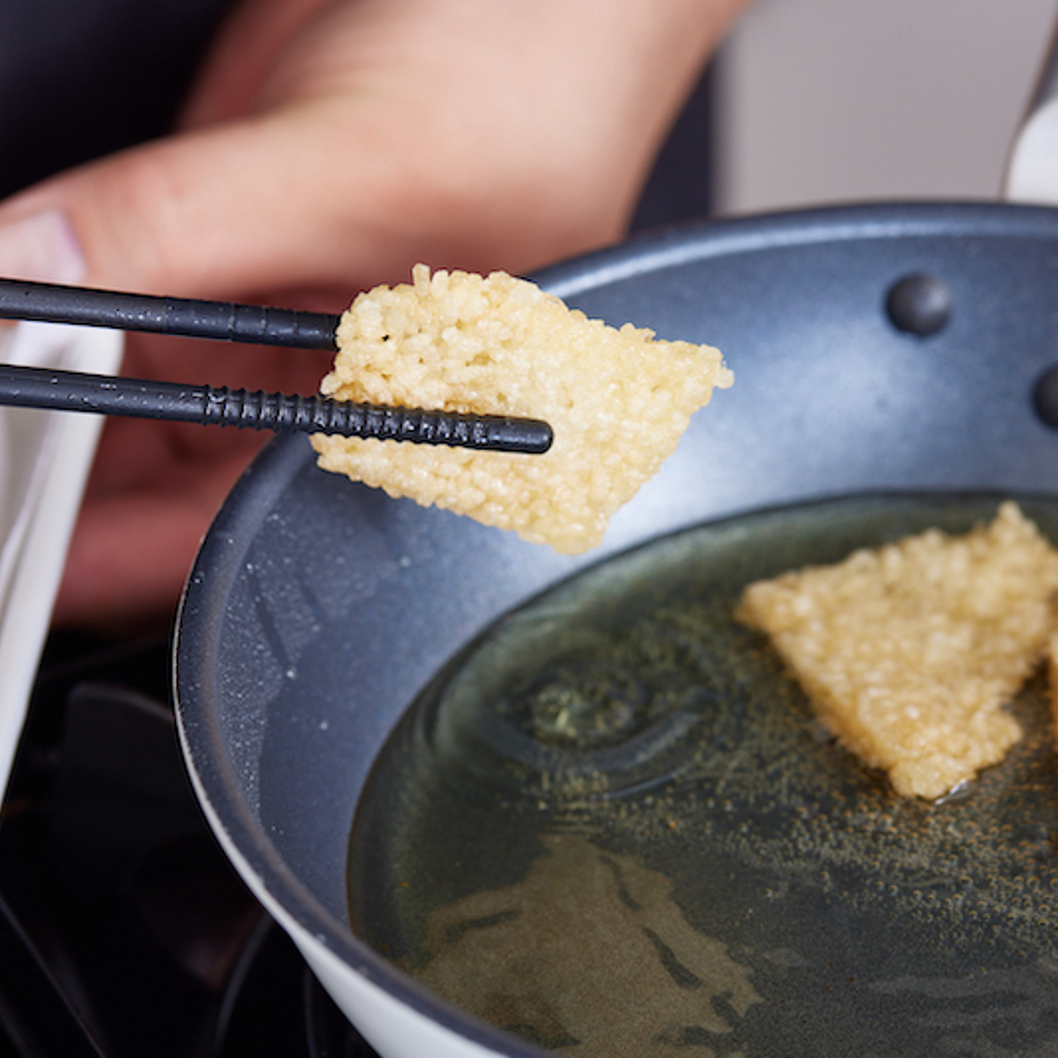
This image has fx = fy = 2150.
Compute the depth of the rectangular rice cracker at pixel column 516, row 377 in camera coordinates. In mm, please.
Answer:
314
